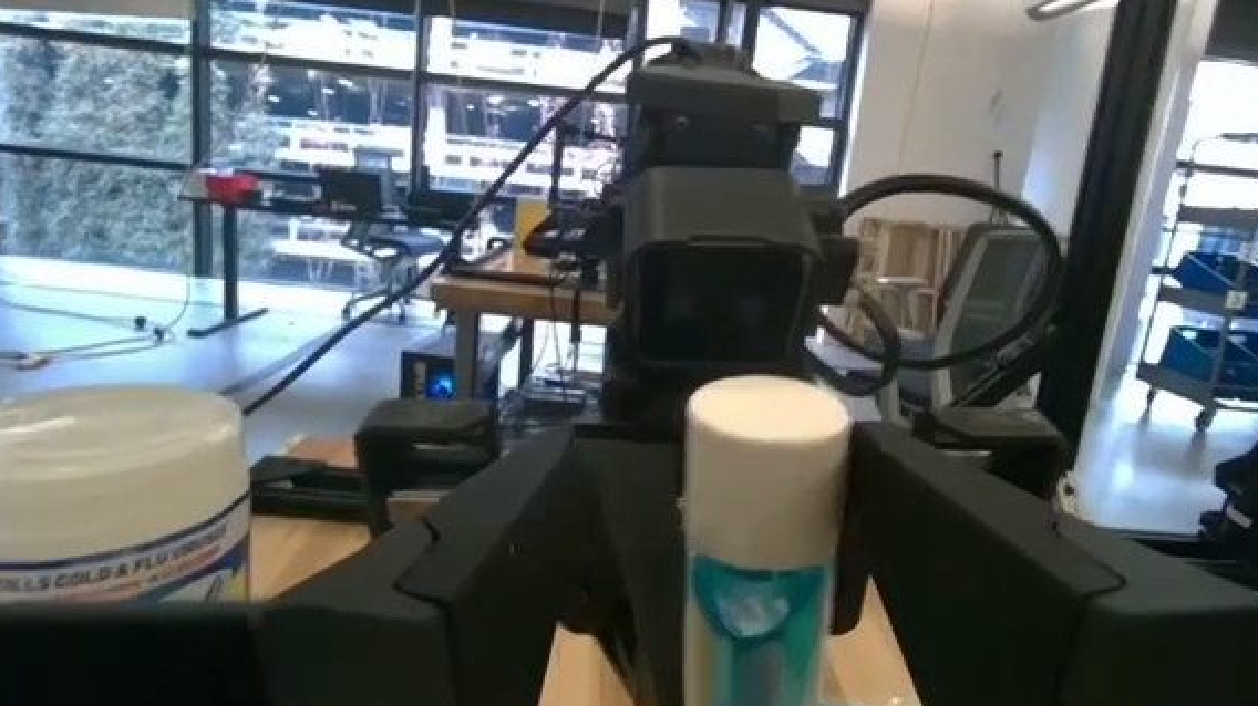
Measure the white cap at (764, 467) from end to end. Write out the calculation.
Actual span ≈ 2.8 cm
Opposite edges: (759, 569), (770, 377)
Apparent span = √((770 - 759)² + (569 - 377)²) = 192 px
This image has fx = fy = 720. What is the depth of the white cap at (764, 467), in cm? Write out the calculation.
Depth = focal length × actual span / apparent span = 720 × 2.8 / 192 = 10.5 cm
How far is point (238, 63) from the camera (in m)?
4.253
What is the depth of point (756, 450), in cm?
9.3
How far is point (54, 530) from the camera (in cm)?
24.2
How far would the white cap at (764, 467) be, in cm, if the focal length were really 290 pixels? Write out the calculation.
Depth = focal length × actual span / apparent span = 290 × 2.8 / 192 = 4.2 cm
